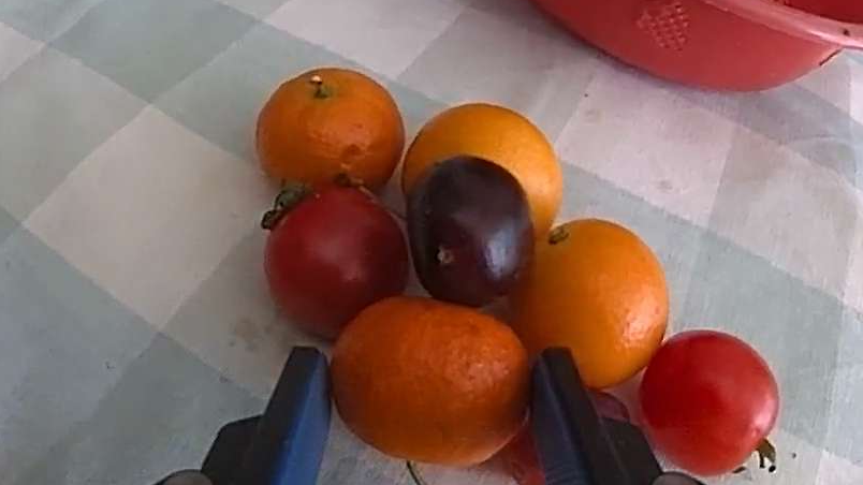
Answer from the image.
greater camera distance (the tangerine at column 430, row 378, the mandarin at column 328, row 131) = the mandarin
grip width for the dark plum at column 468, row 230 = 2.4 centimetres
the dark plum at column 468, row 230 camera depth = 11.8 centimetres
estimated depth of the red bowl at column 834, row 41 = 16.0 centimetres
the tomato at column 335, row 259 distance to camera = 13.4 centimetres
